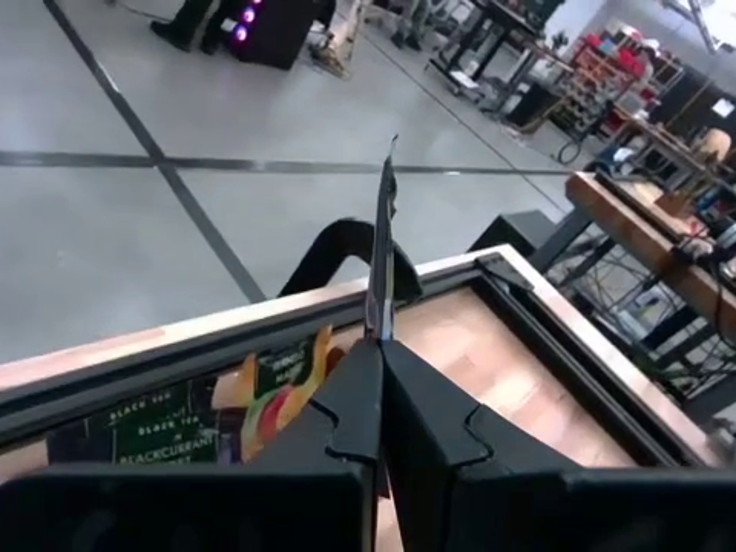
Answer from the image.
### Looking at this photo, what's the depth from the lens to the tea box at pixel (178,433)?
19cm

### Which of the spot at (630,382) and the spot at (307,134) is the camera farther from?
the spot at (307,134)

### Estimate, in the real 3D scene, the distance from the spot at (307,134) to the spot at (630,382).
243cm

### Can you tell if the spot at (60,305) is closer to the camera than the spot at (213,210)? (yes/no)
yes

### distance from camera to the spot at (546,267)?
155cm

